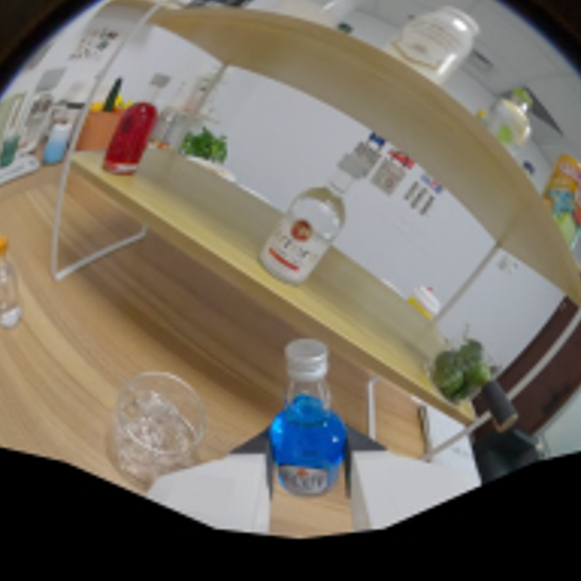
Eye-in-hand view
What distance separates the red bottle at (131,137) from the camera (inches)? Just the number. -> 6.4
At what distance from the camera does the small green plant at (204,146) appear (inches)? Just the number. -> 46.8
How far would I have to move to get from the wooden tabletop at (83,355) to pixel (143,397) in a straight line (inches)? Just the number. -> 4.0
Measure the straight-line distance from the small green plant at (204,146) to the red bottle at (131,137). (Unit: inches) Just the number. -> 48.9
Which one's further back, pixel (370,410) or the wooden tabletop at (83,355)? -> pixel (370,410)
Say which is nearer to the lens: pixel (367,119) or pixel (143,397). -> pixel (143,397)
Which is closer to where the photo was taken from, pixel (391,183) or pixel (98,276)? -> pixel (98,276)
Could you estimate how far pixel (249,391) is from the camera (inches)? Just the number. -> 11.6
